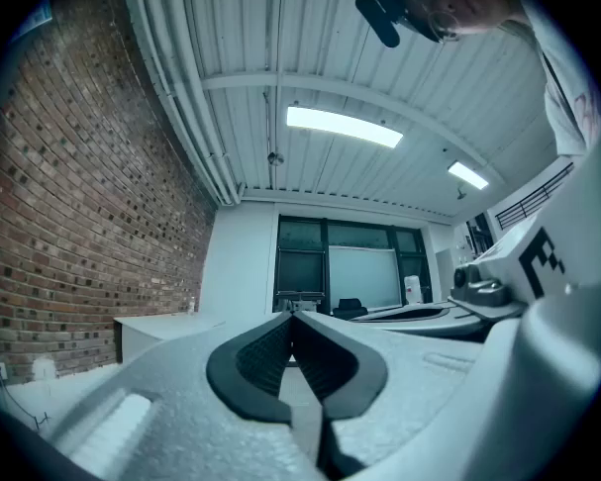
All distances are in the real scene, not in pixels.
The distance from the point at (205,247) to the point at (180,168) is 125 cm.
Relative to the point at (180,168), the point at (379,196) is further back by 147 cm.
From the point at (420,182) to the point at (375,182) it is 91 cm.
Straight-line distance, the point at (181,251) to the point at (287,262): 170 cm.
The picture puts the point at (420,182) at a depth of 227 cm.
From the camera's viewpoint, the closer of the point at (181,251) and the point at (375,182) is the point at (181,251).
The camera is separated from the point at (287,262) by 268 cm.
